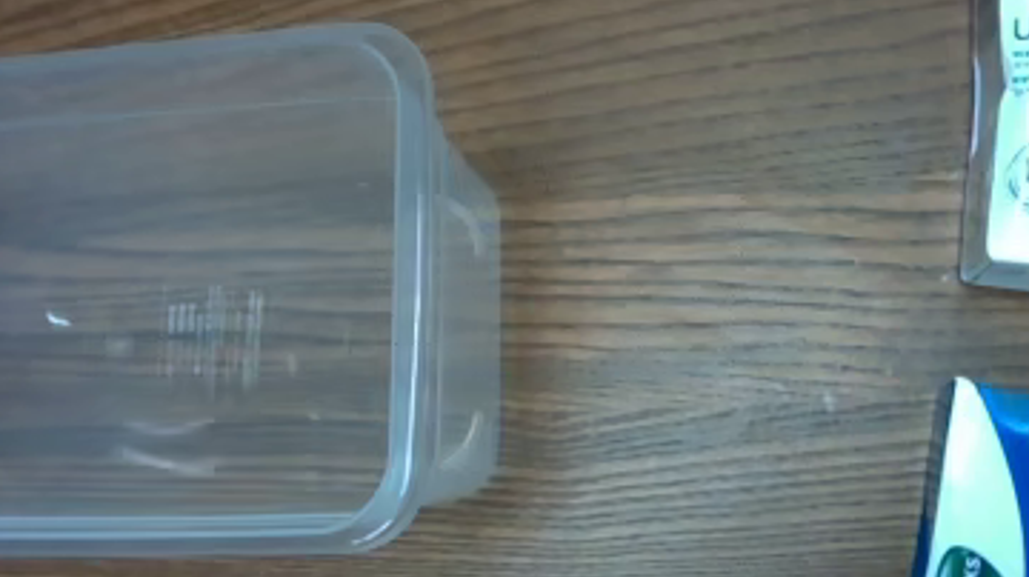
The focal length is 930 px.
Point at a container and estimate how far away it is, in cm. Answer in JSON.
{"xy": [184, 375], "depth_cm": 34.1}
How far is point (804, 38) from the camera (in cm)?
31.6
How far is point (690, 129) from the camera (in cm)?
31.9
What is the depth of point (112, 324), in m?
0.35
